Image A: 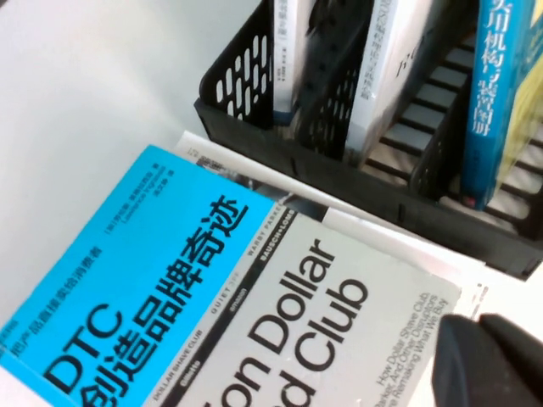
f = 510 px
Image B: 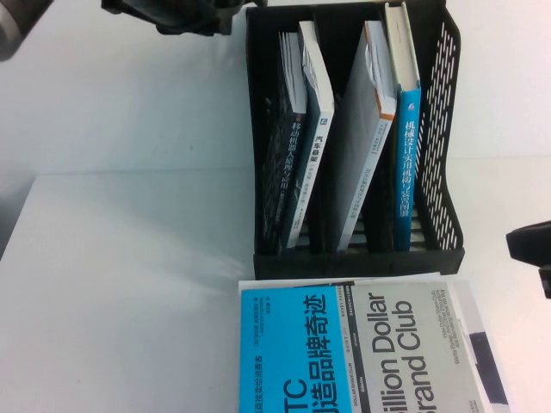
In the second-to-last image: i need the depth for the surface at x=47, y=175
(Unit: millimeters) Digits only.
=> 478
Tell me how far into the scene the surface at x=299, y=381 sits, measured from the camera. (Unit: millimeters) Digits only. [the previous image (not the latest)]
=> 283
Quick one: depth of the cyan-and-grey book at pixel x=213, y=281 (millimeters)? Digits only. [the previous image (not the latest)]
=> 319
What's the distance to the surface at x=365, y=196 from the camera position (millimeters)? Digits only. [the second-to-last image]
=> 343
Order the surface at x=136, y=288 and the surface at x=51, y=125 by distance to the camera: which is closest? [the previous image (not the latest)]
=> surface at x=136, y=288
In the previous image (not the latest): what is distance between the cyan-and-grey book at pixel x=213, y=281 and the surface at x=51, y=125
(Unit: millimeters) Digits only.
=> 289
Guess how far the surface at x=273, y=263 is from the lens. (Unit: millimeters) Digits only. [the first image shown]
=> 317
